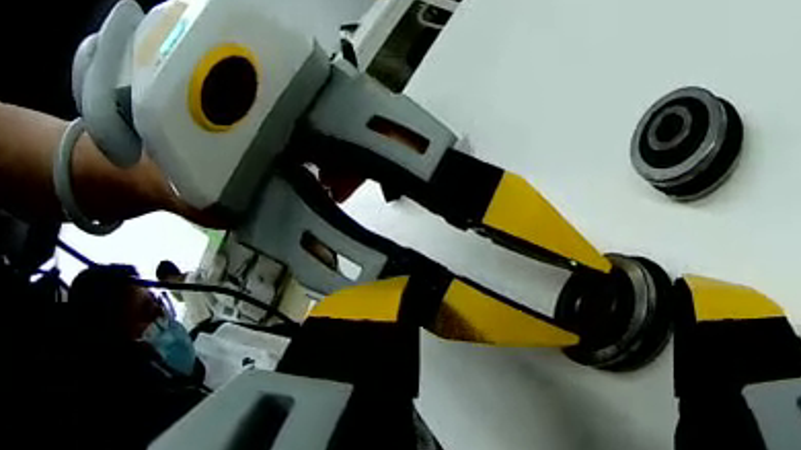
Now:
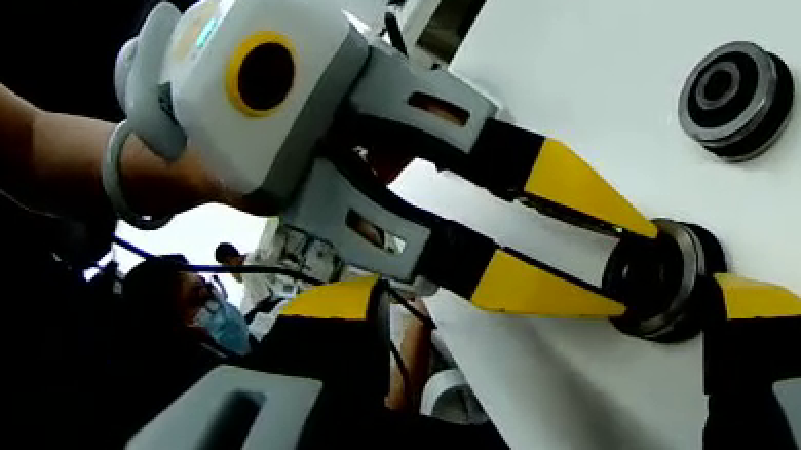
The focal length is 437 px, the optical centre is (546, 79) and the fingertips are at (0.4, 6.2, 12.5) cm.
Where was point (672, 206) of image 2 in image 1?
[624, 242]
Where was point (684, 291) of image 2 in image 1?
[636, 322]
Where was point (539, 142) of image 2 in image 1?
[498, 175]
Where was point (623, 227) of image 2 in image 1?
[576, 260]
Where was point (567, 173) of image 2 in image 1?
[524, 206]
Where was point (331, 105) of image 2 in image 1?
[289, 123]
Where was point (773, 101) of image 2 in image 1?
[722, 144]
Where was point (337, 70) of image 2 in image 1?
[298, 88]
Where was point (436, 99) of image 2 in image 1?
[396, 124]
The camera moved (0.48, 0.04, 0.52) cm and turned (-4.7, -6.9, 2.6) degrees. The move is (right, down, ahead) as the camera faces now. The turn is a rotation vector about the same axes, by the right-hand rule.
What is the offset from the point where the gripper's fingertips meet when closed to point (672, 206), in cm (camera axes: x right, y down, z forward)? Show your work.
Match in image 1: (624, 242)
Lens distortion: too large to triangulate
Estimated depth ≈ 16.2 cm
Right of the camera ≈ 5.0 cm
Down from the camera ≈ 5.0 cm
Offset = (right, down, depth) - fingertips = (5.0, 5.0, 16.2) - (0.4, 6.2, 12.5) = (4.6, -1.2, 3.7) cm
Between the fingers? no
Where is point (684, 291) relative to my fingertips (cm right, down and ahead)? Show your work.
Match in image 1: (636, 322)
Lens distortion: too large to triangulate
Estimated depth ≈ 11.5 cm
Right of the camera ≈ 4.1 cm
Down from the camera ≈ 6.3 cm
Offset = (right, down, depth) - fingertips = (4.1, 6.3, 11.5) - (0.4, 6.2, 12.5) = (3.7, 0.1, -1.0) cm
Between the fingers? maybe
